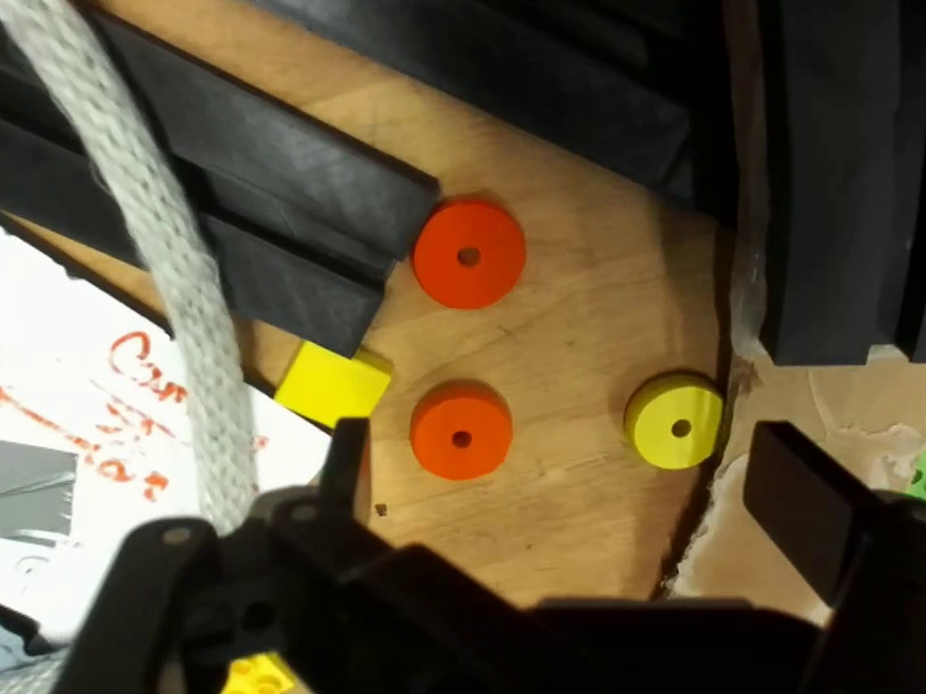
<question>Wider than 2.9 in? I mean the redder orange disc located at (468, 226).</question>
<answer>no</answer>
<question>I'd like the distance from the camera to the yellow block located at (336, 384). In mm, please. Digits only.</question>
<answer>238</answer>
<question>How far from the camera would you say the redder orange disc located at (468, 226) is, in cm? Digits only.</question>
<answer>22</answer>
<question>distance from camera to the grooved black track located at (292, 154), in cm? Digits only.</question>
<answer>20</answer>
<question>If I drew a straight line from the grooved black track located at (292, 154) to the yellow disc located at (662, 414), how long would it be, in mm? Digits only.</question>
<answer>154</answer>
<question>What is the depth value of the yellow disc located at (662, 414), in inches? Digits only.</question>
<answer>10</answer>
